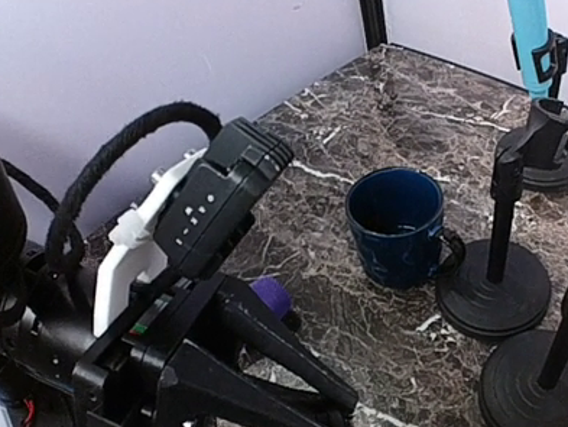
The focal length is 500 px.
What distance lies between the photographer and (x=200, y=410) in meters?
0.168

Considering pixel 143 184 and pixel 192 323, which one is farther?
pixel 143 184

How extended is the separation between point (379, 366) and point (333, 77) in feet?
1.688

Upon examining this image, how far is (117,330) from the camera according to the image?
6.84 inches

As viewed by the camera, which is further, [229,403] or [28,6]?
[28,6]

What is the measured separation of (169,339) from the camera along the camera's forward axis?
0.176 meters

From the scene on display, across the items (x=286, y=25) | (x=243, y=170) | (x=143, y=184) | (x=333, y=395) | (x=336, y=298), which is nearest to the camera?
(x=243, y=170)

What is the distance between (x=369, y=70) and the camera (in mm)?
779

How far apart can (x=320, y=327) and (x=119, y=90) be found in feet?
1.382

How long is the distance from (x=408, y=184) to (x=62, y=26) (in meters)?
0.457

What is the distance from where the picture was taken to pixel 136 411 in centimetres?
16.9

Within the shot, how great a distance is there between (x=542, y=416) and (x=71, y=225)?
35.1cm

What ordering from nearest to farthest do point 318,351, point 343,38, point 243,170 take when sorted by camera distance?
point 243,170 → point 318,351 → point 343,38

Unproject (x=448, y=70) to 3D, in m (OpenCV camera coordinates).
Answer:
(0.255, -0.228, 0.727)

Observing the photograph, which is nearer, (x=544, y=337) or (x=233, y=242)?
(x=233, y=242)

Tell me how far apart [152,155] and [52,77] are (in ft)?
0.605

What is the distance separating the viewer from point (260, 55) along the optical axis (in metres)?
0.765

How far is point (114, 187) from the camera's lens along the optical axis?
2.212 ft

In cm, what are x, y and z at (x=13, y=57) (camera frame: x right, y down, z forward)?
(-33.4, -19.1, 52.9)

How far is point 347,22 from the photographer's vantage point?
33.10 inches

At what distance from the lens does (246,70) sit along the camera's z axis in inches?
29.90

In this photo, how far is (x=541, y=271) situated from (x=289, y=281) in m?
0.252

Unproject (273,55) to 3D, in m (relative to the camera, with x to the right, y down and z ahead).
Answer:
(-0.019, -0.255, 0.778)
